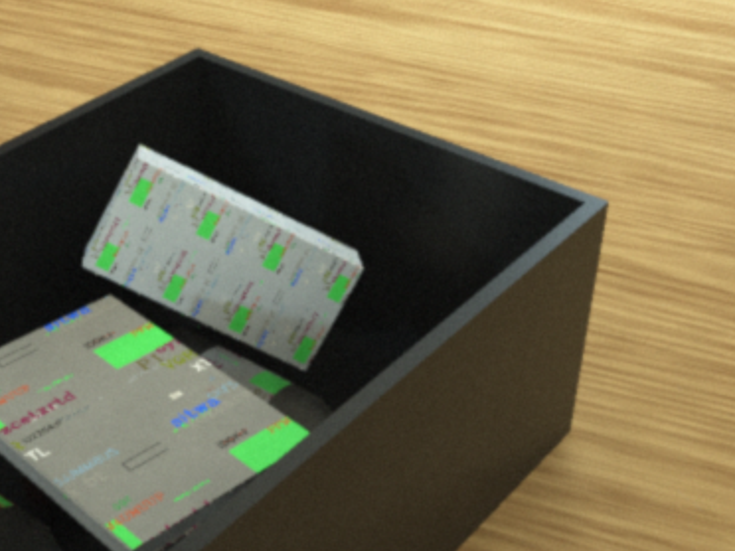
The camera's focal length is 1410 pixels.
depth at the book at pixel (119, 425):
88.5 cm
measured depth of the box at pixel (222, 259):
103.8 cm
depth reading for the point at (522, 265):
96.9 cm
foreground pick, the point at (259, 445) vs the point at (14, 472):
the point at (259, 445)
